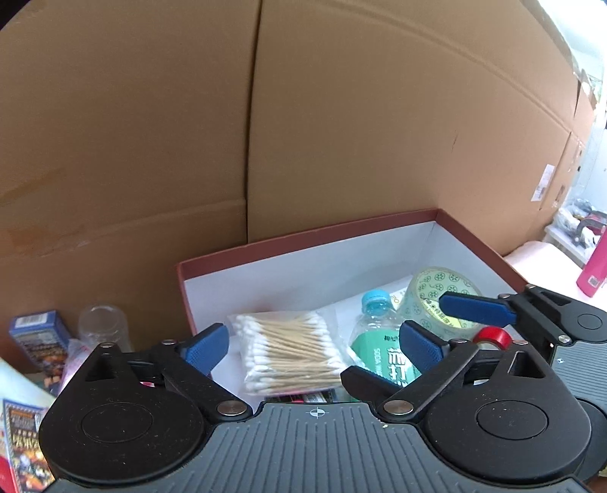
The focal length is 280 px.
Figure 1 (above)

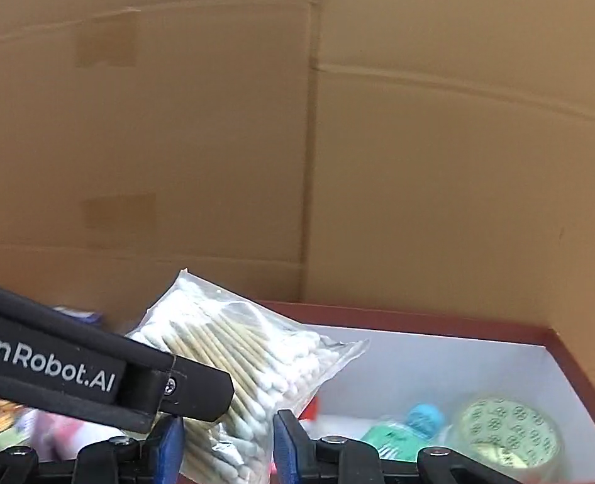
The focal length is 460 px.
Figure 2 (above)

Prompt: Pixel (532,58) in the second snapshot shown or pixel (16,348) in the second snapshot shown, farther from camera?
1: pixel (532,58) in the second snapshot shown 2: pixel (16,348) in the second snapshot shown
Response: 1: pixel (532,58) in the second snapshot shown

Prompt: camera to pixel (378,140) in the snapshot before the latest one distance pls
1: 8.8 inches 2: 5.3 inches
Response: 1: 8.8 inches

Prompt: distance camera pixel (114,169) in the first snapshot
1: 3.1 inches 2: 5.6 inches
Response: 2: 5.6 inches

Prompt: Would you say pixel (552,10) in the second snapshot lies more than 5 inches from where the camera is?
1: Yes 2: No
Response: 1: Yes

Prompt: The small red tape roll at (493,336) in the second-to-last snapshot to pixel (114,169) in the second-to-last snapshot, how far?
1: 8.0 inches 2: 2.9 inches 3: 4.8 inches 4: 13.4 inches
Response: 4: 13.4 inches

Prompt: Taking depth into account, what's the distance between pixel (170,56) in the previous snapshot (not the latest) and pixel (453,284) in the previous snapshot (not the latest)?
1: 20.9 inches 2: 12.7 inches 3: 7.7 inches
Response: 2: 12.7 inches

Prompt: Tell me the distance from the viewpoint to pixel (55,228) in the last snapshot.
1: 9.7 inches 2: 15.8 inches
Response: 2: 15.8 inches

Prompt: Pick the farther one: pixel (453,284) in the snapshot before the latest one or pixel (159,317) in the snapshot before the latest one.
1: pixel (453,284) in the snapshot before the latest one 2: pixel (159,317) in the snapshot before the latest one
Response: 1: pixel (453,284) in the snapshot before the latest one

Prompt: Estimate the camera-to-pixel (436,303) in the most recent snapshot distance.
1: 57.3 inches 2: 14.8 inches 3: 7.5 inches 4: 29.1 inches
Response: 2: 14.8 inches

